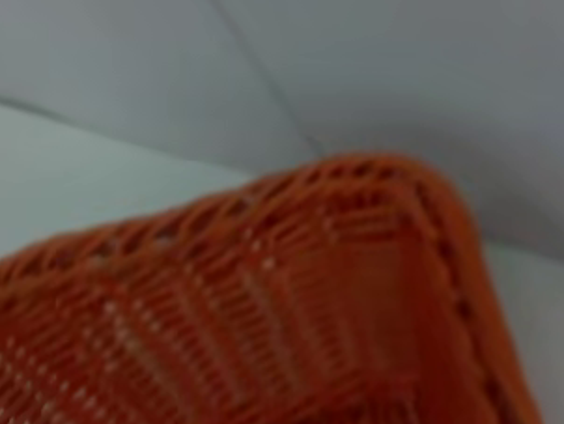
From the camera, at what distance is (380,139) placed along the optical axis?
37.5 centimetres

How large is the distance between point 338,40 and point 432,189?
5.4cm

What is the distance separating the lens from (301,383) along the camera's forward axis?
39.8 cm

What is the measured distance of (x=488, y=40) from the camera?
290 millimetres

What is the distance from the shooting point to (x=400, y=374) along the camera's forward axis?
0.39m

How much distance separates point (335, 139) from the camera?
1.293 ft

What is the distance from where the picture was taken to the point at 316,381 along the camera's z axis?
0.40 m

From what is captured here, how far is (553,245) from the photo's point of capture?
0.38m

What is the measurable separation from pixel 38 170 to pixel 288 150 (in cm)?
17.4

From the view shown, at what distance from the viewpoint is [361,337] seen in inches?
14.97

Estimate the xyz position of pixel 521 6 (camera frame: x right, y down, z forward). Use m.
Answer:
(0.057, -0.049, 0.270)

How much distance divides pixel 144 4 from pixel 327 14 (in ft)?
0.28

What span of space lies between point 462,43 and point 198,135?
0.19m

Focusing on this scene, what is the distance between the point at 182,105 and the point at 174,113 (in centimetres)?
1.2

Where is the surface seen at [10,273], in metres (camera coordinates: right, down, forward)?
(-0.086, 0.020, 0.361)

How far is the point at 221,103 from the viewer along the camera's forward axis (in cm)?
42.2

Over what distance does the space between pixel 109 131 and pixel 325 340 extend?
0.19 metres

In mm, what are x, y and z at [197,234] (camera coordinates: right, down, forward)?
(-26, 7, 340)
